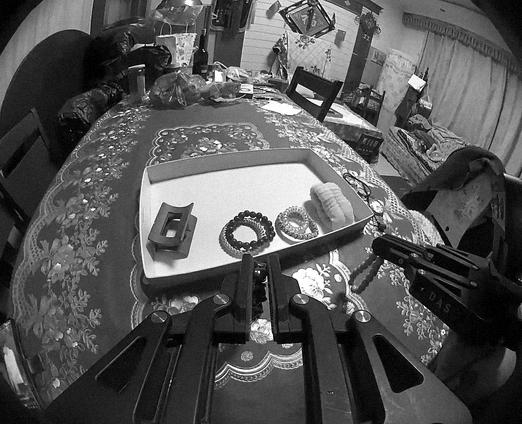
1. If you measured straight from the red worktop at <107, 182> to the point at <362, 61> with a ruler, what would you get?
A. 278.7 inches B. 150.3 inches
B.
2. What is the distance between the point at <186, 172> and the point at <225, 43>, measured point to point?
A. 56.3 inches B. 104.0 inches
B.
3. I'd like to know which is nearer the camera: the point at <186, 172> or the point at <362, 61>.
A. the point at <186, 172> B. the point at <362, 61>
A.
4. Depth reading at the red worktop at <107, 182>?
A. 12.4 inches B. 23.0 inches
A.
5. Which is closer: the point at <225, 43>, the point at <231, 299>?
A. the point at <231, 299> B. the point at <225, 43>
A.
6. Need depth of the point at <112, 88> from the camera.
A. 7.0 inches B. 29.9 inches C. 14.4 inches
B.
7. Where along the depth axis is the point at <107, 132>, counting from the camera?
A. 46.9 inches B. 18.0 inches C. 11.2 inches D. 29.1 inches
B.
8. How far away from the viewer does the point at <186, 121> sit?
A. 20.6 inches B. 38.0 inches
A.
